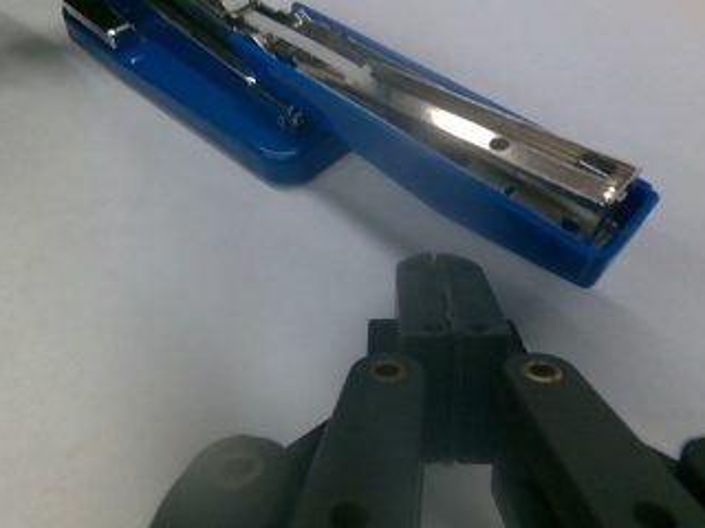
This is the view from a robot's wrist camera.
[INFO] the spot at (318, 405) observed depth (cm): 10.7
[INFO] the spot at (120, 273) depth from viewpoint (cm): 13.0
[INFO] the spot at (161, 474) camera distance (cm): 10.2
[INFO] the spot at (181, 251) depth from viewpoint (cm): 13.3
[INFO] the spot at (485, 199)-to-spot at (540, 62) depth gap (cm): 7.4
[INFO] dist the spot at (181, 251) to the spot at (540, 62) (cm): 14.1
